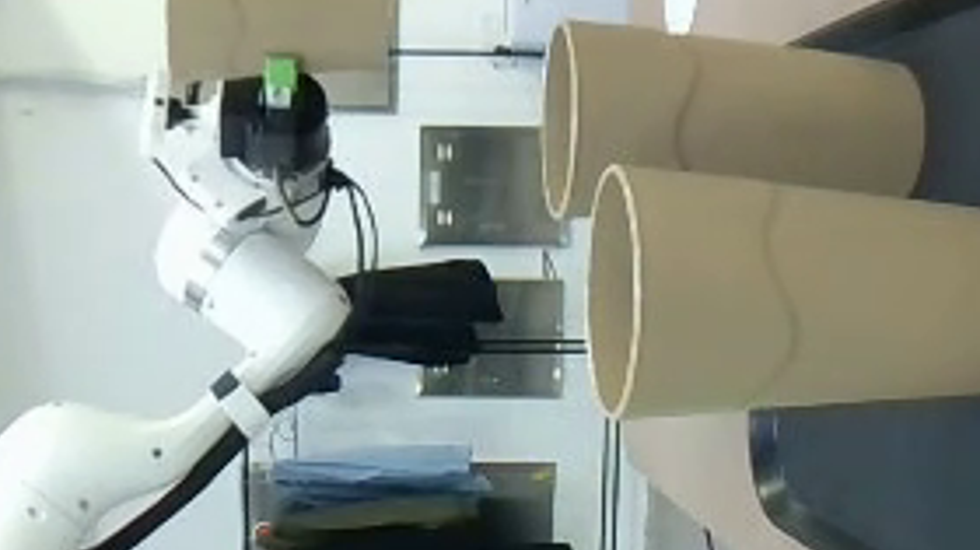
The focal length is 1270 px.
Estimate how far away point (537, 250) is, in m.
4.204
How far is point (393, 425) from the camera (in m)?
4.194
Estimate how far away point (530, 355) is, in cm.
419.6
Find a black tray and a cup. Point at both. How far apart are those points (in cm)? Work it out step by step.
Black tray: pixel (939, 502), depth ≈ 50.8 cm
Cup: pixel (635, 99), depth ≈ 48.8 cm
Offset across the image ≈ 20.8 cm
Depth offset = 50.8 - 48.8 = 2.0 cm
Total distance = sqrt(offset across the image^2 + depth offset^2) = sqrt(20.8^2 + 2.0^2) = 20.9 cm
